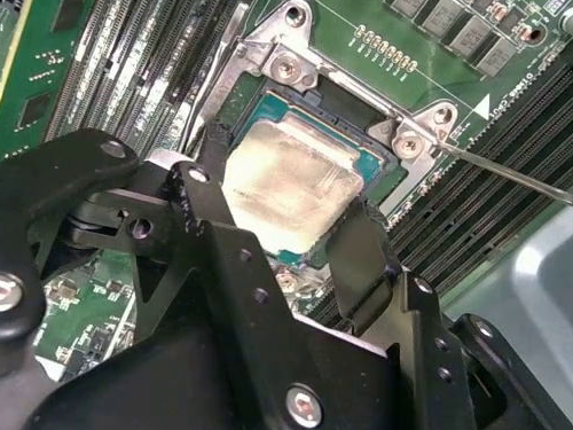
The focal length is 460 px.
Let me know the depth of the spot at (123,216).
9.8 centimeters or so.
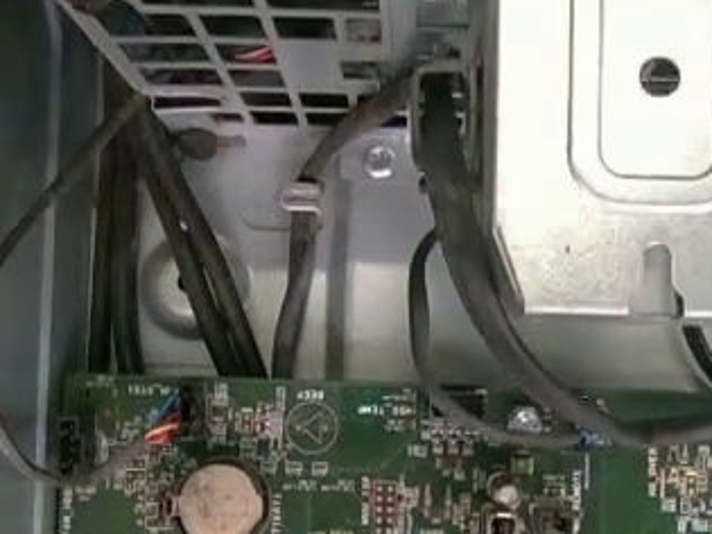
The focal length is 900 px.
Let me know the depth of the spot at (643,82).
13.7 centimeters or so.
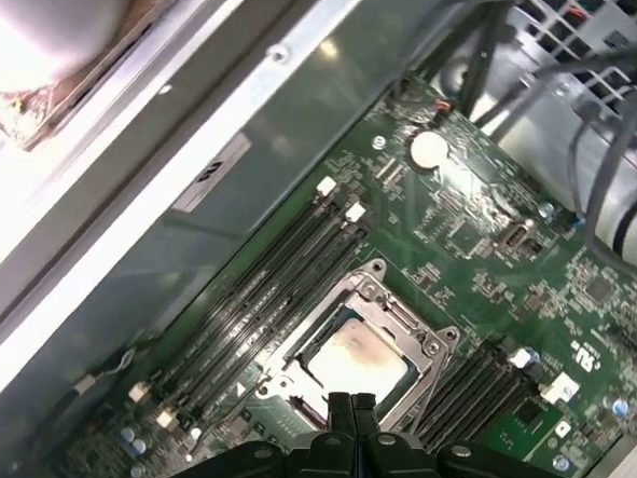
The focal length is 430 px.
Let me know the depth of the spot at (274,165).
18.0 centimeters or so.
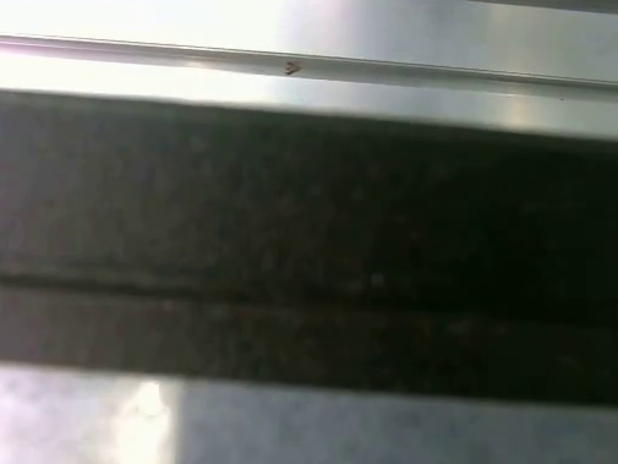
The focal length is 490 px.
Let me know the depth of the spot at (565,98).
19.9 centimeters or so.
